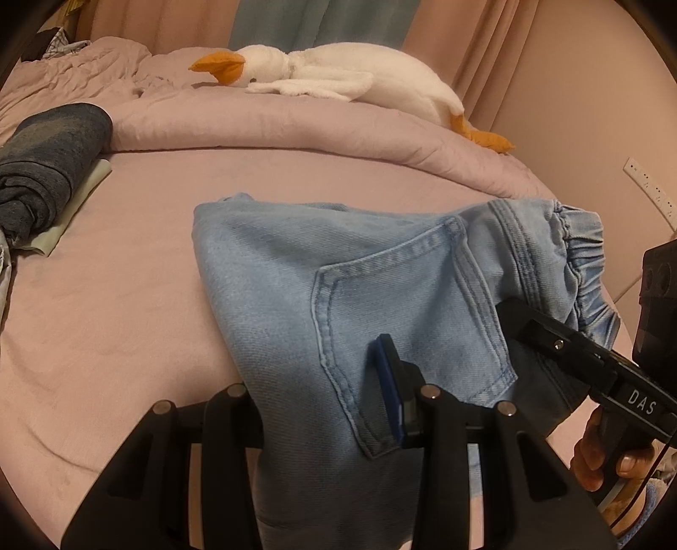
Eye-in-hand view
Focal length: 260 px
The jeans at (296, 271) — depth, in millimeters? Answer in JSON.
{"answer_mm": 134}

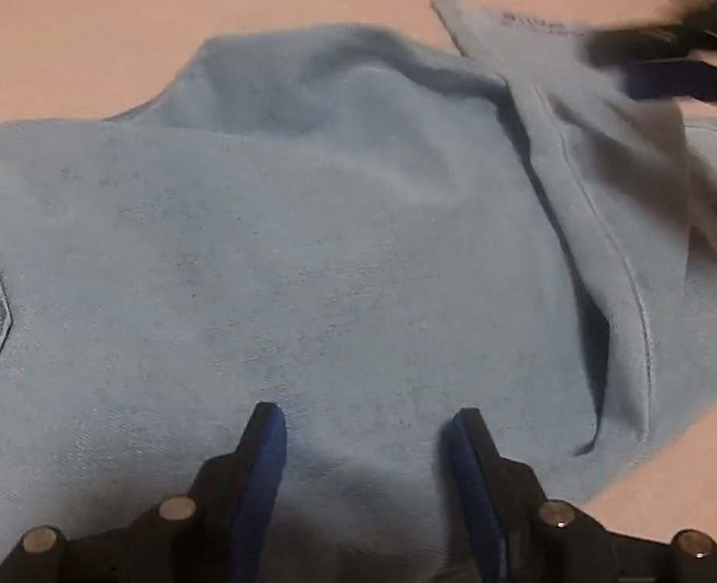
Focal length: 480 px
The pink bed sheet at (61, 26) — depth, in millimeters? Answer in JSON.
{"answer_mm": 236}

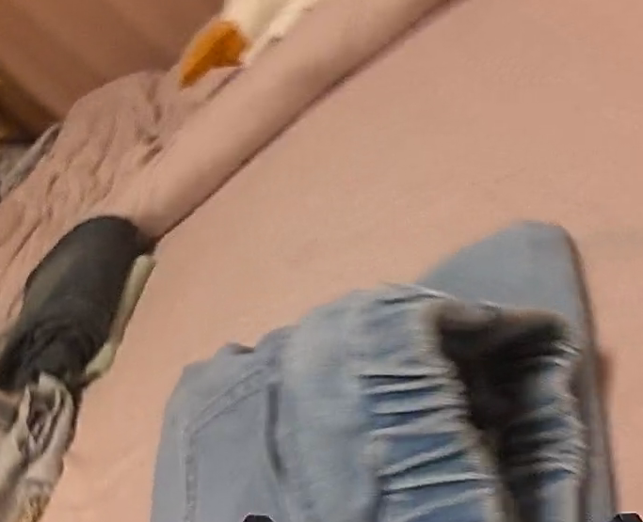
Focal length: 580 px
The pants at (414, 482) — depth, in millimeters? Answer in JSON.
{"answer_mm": 132}

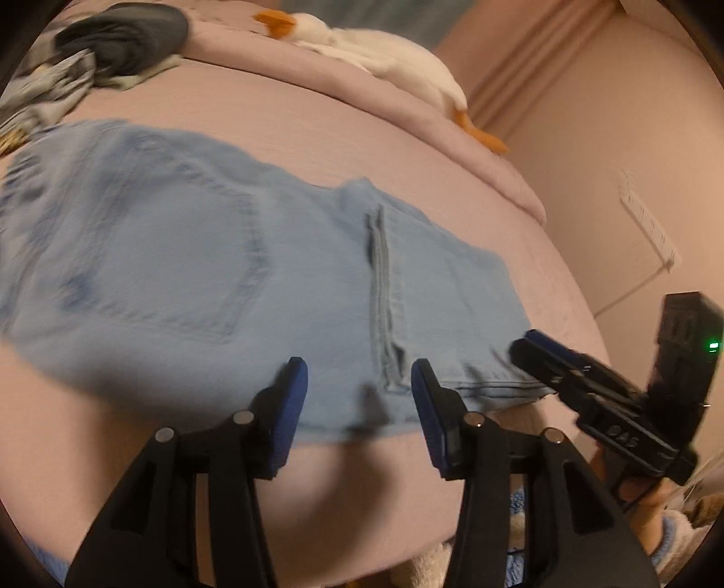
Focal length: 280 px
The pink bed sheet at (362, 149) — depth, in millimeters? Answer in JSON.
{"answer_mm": 350}

